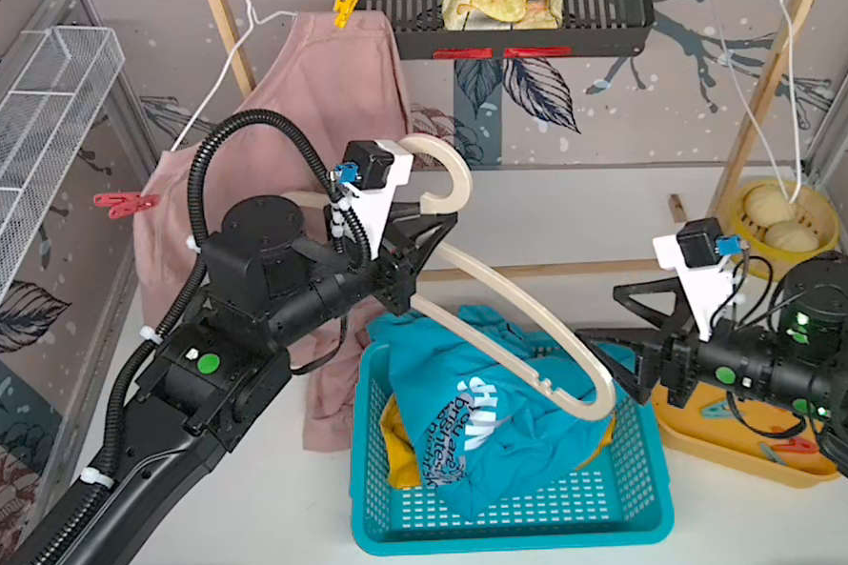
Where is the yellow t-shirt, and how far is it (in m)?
(400, 437), 0.854 m
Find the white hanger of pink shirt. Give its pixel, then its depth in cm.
(256, 17), 68.3 cm
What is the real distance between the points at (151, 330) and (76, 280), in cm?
59.2
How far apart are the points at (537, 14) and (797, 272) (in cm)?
50.9
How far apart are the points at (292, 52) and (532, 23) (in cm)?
32.2
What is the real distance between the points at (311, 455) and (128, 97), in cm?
65.9
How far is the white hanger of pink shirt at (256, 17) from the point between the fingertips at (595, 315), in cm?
43.7
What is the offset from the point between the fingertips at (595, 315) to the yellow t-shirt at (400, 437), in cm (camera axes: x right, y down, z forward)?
-19.6, 17.8, 21.5
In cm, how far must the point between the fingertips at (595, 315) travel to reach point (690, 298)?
10.8
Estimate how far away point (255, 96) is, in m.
0.726
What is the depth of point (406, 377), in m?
0.854
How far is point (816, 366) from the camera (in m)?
0.497
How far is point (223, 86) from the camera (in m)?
0.673
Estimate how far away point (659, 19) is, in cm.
108.1
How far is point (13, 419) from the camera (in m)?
0.897
